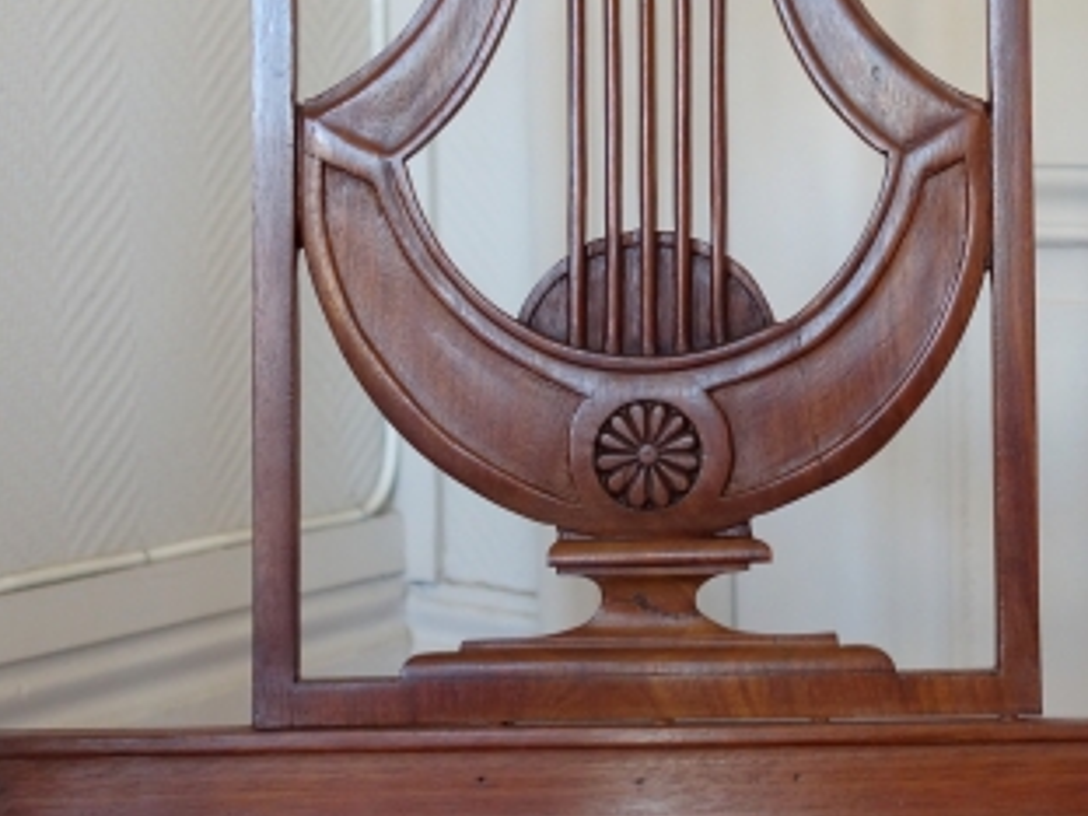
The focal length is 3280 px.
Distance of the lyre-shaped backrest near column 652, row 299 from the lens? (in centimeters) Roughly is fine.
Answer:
around 99 cm
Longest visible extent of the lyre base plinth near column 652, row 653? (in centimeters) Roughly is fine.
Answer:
around 14 cm
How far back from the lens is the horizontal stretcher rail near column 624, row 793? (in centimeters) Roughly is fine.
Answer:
around 96 cm
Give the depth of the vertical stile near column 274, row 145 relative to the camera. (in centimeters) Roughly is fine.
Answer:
around 98 cm
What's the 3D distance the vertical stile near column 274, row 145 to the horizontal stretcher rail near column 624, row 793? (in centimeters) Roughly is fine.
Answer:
around 22 cm
